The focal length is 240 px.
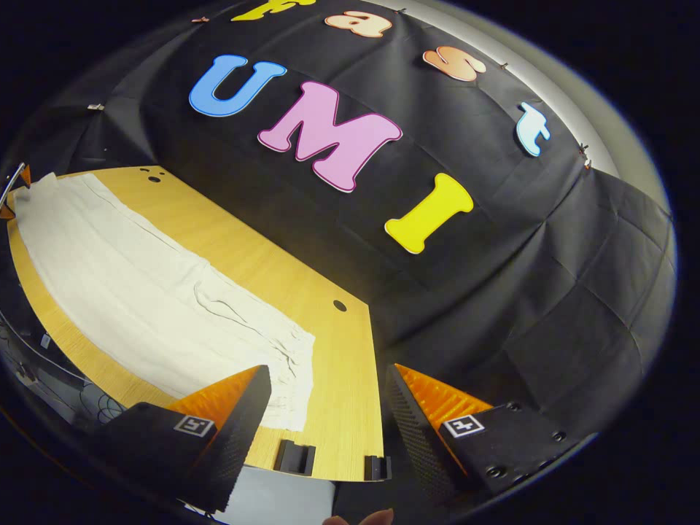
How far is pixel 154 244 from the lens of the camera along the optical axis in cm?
40.1

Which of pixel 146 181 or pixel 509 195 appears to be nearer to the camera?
pixel 146 181

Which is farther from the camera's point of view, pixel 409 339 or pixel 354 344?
pixel 409 339

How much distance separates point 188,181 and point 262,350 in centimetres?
78.5

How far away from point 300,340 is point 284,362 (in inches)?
3.69

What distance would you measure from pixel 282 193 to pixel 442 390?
769mm

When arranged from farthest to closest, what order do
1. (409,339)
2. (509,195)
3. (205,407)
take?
(409,339)
(509,195)
(205,407)

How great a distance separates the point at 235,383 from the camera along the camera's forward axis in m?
0.10

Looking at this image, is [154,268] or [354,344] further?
[354,344]

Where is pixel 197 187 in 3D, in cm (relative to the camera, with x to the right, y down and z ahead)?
(-57.8, -33.8, 71.9)

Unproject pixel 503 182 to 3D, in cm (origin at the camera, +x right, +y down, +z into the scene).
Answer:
(57.3, -33.3, 68.4)

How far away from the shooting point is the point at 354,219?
30.27 inches

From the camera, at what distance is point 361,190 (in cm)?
71.6

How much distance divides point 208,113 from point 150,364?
0.86 meters

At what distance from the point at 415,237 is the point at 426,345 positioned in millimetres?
521

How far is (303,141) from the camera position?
62.8cm

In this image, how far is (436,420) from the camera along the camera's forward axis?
7.2 centimetres

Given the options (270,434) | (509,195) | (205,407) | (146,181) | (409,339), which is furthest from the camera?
(409,339)

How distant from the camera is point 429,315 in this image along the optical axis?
933 millimetres

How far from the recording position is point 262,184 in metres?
0.71

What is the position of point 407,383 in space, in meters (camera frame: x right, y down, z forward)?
(0.034, 0.076, 0.112)

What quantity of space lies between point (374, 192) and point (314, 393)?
25.57 inches

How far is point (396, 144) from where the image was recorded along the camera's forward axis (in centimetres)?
63.6
